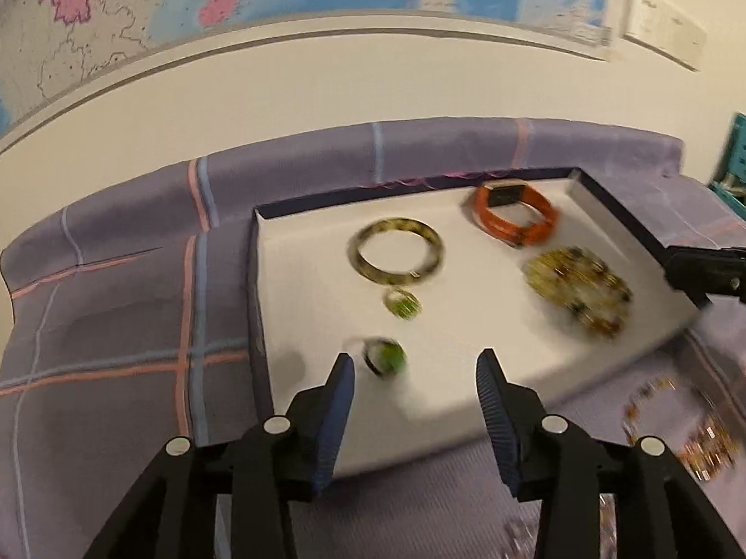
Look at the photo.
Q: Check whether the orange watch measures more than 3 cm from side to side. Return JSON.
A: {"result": true}
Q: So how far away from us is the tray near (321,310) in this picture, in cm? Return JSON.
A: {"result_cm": 20.1}
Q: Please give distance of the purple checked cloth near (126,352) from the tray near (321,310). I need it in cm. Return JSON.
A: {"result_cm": 14.0}
